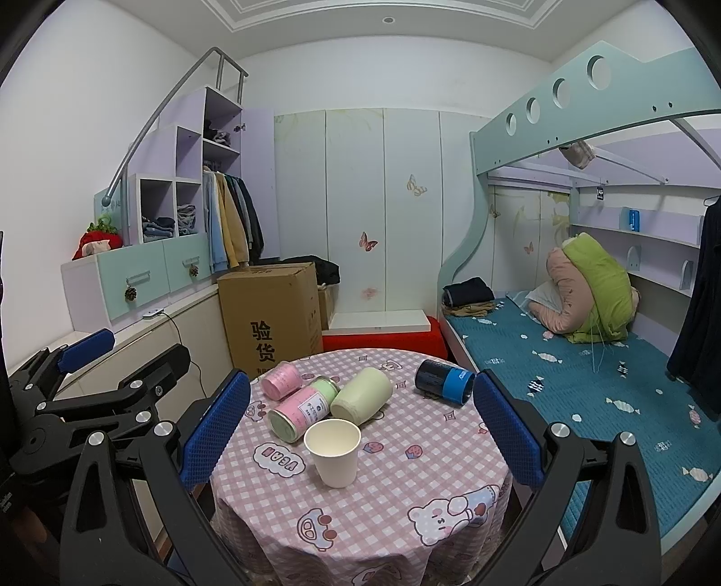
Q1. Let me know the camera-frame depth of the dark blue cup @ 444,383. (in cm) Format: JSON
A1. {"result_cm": 50.0}

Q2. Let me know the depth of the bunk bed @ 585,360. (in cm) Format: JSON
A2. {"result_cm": 100.2}

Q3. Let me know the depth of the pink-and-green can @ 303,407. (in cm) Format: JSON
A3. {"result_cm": 43.7}

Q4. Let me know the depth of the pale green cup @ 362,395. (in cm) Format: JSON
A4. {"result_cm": 46.0}

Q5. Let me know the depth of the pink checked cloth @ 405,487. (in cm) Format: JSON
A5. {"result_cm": 32.4}

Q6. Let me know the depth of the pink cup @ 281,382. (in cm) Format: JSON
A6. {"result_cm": 54.3}

